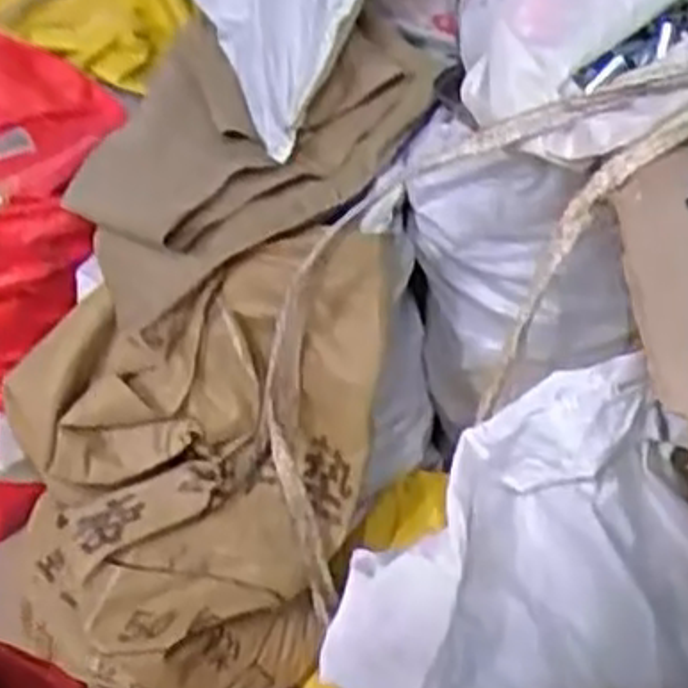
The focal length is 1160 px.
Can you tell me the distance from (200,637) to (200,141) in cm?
44.0

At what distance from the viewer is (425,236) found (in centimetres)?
104.4

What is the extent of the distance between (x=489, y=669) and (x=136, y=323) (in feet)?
1.387

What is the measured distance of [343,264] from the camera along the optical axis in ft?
3.180

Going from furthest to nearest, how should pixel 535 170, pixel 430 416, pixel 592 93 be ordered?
pixel 430 416 > pixel 535 170 > pixel 592 93

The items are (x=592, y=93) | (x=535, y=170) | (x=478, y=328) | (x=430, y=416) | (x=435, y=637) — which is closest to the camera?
(x=435, y=637)

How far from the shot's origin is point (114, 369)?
3.332 ft

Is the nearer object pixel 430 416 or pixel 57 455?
pixel 57 455

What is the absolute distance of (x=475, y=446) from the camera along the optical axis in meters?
0.802

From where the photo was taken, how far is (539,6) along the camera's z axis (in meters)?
0.881

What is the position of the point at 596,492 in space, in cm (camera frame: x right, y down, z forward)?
(16.7, 9.9, 76.0)

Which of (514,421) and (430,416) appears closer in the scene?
(514,421)

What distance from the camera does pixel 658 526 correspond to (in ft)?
2.529

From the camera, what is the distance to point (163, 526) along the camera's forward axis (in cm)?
101.8

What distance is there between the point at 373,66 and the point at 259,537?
1.496ft

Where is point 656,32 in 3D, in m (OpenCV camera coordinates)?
(0.228, -0.227, 0.831)

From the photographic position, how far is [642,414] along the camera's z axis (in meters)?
0.747

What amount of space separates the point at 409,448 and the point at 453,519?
1.535 ft

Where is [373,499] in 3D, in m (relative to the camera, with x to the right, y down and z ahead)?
(0.030, 0.156, 1.166)

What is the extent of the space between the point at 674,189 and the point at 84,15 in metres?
0.709

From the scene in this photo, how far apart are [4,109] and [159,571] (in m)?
0.475

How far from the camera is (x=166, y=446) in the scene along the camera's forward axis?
102.7cm
